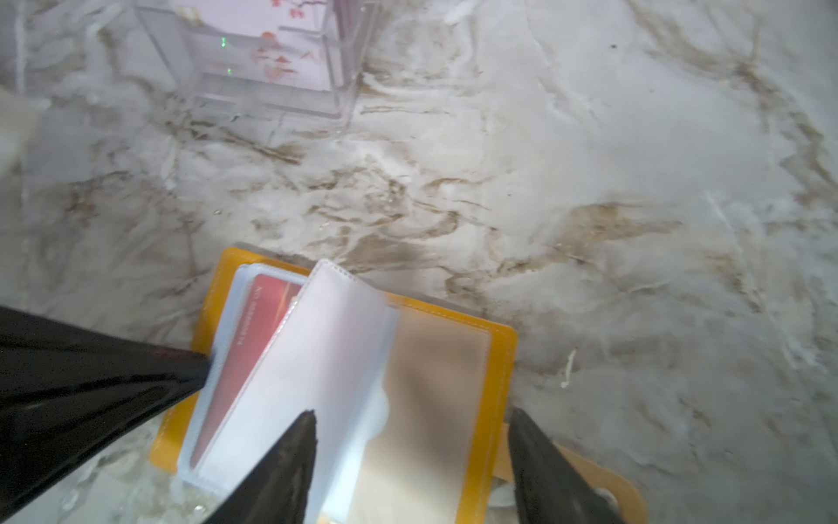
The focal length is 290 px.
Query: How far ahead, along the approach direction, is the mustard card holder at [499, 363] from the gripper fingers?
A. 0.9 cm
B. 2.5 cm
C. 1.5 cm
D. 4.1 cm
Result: D
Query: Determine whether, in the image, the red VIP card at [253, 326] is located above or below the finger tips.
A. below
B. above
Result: B
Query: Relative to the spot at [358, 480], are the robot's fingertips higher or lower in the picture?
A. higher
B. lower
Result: A
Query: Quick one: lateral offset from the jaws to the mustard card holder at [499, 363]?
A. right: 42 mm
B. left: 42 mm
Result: A
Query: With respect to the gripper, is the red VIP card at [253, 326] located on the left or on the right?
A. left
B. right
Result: A
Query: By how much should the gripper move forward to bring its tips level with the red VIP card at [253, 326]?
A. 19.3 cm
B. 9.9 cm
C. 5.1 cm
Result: C
